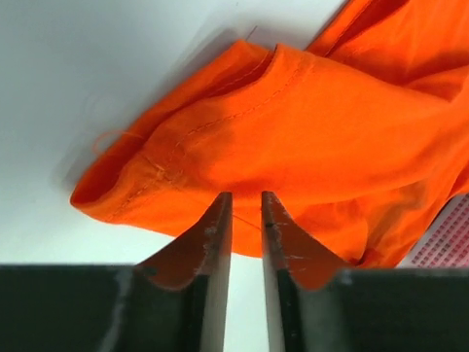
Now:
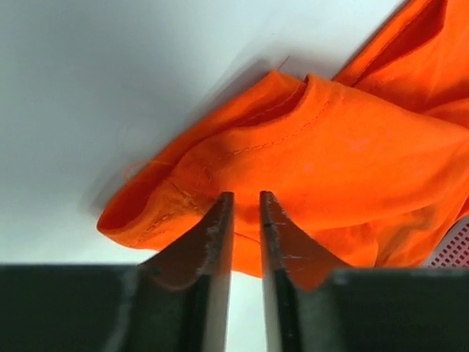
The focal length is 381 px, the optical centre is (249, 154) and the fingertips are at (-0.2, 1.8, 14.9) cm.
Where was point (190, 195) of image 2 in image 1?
[163, 168]
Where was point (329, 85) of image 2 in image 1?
[298, 53]
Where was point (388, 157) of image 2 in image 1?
[367, 129]
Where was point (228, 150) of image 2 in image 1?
[200, 122]
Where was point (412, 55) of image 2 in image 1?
[383, 25]
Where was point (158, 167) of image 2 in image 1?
[129, 140]
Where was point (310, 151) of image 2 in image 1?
[285, 122]
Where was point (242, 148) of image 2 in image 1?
[214, 120]
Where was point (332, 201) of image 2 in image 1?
[314, 177]
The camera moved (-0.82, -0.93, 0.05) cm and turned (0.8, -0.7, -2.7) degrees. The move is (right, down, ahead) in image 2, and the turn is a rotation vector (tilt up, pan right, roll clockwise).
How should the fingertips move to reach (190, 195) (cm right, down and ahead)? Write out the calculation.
Same point in image 1: (163, 168)
Lens distortion: small
Without the rotation = (163, 168) rotated by (-0.8, 0.7, 2.7) degrees = (167, 169)
Disparity in y = 169 - 195 = -26 px
Pixels from centre = 169 - 154 = 15 px
Depth = (focal length · move down - pixels from centre · move ahead) / disparity = (381 · (-0.93) - 15 · 0.05) / (-26) = (-354.33 - 0.75) / (-26) = -355.08 / (-26) = 13.7 cm
Right of the camera = (x - centre x) · depth / focal length = (190 - 249) · 13.7 / 381 = -2.1 cm
Down from the camera = (y - centre y) · depth / focal length = (195 - 154) · 13.7 / 381 = 1.5 cm
Offset = (right, down, depth) - fingertips = (-2.1, 1.5, 13.7) - (-0.2, 1.8, 14.9) = (-1.9, -0.3, -1.2) cm
If I closed now, would that point be between the fingertips? maybe
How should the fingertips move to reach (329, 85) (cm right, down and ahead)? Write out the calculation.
Same point in image 1: (298, 53)
Lens distortion: small
Without the rotation = (298, 53) rotated by (-0.8, 0.7, 2.7) degrees = (307, 61)
Disparity in y = 61 - 85 = -24 px
Pixels from centre = 61 - 154 = -93 px
Depth = (focal length · move down - pixels from centre · move ahead) / disparity = (381 · (-0.93) - (-93) · 0.05) / (-24) = (-354.33 - (-4.65)) / (-24) = -349.68 / (-24) = 14.6 cm
Right of the camera = (x - centre x) · depth / focal length = (329 - 249) · 14.6 / 381 = 3.1 cm
Down from the camera = (y - centre y) · depth / focal length = (85 - 154) · 14.6 / 381 = -2.6 cm
Offset = (right, down, depth) - fingertips = (3.1, -2.6, 14.6) - (-0.2, 1.8, 14.9) = (3.3, -4.4, -0.3) cm
If I closed now, would that point be between the fingertips? no
